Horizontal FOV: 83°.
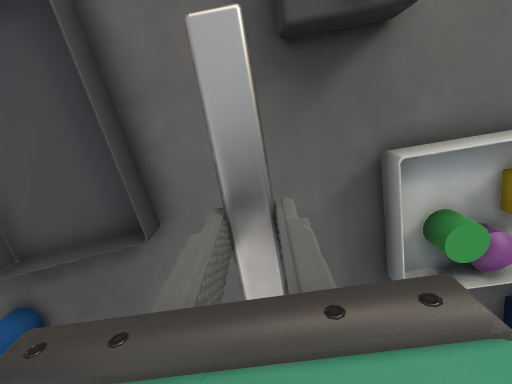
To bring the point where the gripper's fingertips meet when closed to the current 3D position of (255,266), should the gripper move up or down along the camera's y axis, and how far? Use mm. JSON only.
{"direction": "down", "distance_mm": 27}

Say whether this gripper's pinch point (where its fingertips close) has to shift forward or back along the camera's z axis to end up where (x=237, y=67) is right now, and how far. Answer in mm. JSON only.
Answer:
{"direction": "back", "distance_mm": 40}

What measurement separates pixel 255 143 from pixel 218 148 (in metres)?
0.02

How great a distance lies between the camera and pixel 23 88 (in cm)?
34.5

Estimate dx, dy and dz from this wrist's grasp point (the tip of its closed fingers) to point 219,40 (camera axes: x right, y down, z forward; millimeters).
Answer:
(-16, -92, -44)

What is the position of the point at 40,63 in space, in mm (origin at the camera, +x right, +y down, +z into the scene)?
(-252, -150, 337)

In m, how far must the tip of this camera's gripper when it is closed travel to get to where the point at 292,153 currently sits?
0.20

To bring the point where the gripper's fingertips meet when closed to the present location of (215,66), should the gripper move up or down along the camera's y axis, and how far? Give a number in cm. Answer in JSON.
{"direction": "up", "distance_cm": 8.1}

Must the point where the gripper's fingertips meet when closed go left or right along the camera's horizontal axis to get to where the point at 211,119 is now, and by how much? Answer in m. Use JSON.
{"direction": "left", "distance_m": 0.022}

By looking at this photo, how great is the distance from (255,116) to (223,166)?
0.03 meters

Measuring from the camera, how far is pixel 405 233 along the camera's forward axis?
0.39m

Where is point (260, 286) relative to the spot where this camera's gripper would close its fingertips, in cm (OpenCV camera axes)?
(0.4, 4.0, -0.6)

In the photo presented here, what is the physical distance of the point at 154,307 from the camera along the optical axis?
9.4 centimetres

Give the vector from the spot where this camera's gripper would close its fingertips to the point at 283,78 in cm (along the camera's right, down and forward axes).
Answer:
(3.4, -15.2, 15.6)

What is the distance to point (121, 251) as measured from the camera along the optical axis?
1.330ft

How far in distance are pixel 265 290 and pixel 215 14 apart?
0.505ft

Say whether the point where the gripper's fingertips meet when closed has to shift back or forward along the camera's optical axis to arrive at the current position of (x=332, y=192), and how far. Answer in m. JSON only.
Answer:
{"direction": "forward", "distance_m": 0.193}

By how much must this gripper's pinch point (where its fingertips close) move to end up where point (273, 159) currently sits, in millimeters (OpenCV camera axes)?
(24, -60, 182)

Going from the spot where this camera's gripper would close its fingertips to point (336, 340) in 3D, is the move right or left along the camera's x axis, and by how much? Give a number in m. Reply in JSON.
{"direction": "right", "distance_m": 0.017}

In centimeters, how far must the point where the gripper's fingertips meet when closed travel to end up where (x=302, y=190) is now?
20.4
